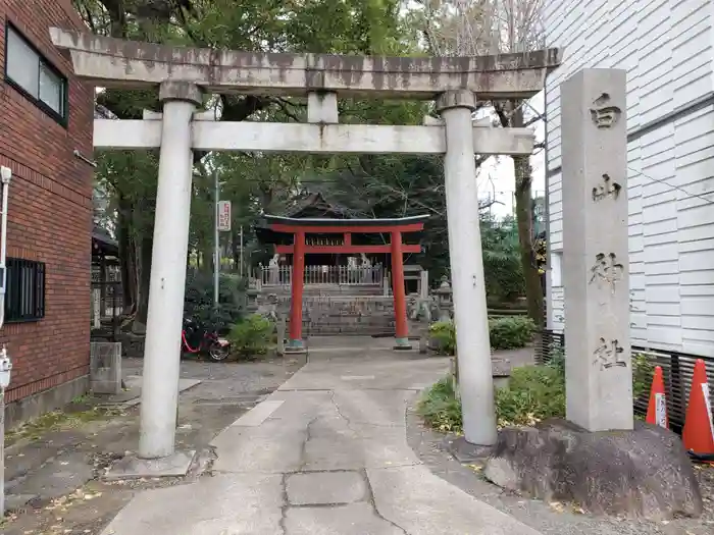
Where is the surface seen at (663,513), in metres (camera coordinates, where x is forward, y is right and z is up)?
(4.19, 2.43, -1.95)

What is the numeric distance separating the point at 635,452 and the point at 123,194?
14.9 m

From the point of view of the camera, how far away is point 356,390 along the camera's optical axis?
983 cm

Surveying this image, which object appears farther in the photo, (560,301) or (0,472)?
(560,301)

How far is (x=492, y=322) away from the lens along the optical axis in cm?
1673

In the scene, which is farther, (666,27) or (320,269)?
(320,269)

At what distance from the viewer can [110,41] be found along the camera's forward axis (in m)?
5.60

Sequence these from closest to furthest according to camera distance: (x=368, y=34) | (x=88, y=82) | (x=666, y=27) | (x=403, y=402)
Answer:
(x=88, y=82)
(x=666, y=27)
(x=403, y=402)
(x=368, y=34)

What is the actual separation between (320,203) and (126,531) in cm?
2646

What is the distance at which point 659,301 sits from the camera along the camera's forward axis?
7.28 meters

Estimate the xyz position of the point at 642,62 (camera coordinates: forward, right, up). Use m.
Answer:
(7.53, 4.06, 2.92)

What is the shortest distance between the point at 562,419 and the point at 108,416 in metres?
6.30

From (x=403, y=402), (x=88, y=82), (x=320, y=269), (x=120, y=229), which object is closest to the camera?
(x=88, y=82)

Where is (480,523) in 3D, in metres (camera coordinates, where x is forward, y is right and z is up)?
(4.17, 0.98, -2.02)

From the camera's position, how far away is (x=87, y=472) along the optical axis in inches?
213

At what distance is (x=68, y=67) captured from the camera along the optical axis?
846cm

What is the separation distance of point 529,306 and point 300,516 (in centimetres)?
1516

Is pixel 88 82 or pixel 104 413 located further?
pixel 104 413

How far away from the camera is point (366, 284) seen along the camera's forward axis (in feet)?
91.5

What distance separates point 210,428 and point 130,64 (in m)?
4.63

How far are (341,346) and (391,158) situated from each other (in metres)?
11.6

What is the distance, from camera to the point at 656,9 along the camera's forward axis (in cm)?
715

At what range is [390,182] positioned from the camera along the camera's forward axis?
27688mm
